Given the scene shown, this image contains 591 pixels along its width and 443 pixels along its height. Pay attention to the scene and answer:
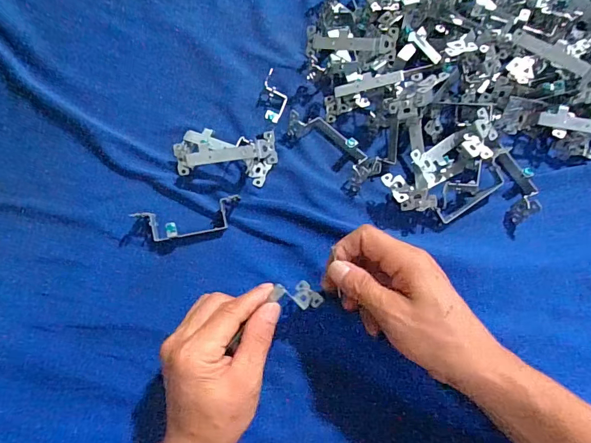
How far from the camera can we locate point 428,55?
16.42 inches

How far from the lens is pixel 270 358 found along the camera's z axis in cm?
36.7

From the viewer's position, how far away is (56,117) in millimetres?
456

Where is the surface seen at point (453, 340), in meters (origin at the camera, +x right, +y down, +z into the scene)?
(0.106, 0.080, 0.267)

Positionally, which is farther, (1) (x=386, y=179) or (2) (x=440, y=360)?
(1) (x=386, y=179)

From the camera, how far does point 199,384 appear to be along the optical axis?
10.69 inches

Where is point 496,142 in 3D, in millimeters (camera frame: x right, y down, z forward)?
(203, -80, 404)

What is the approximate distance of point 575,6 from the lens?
0.425m

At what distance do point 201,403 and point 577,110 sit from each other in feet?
1.433

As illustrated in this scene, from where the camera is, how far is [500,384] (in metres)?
0.261

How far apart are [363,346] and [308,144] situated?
213 mm

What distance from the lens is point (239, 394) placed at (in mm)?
281

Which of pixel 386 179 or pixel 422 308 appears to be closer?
pixel 422 308

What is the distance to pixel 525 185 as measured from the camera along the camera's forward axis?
391mm

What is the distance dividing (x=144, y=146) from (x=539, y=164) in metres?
0.417

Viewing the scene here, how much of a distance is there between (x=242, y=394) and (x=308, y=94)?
31.9cm

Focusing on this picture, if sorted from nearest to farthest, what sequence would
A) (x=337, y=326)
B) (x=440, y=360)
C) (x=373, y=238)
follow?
(x=440, y=360) → (x=373, y=238) → (x=337, y=326)

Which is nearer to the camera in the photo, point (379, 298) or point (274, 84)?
point (379, 298)

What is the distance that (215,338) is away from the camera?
285 mm

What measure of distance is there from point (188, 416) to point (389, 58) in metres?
0.390

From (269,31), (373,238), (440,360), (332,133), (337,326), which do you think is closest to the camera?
(440,360)

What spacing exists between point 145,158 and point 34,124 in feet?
0.469

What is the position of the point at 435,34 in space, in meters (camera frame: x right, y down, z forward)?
(0.154, -0.206, 0.439)
